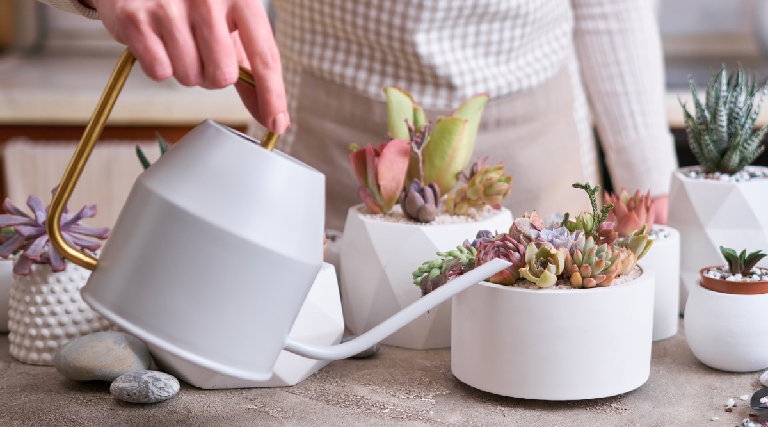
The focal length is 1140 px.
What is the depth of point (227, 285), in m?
0.722
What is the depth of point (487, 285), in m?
0.851
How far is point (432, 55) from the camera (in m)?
1.333
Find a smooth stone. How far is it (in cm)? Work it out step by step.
Location: (101, 356)
Edge pixels: (53, 361), (148, 352)
Span in the image = √((148 − 53)² + (361 − 352)²) = 95 px
True span ≈ 7.5 cm
Depth = focal length × true span ÷ span in the image = 1140 × 7.5 ÷ 95 = 90.0 cm
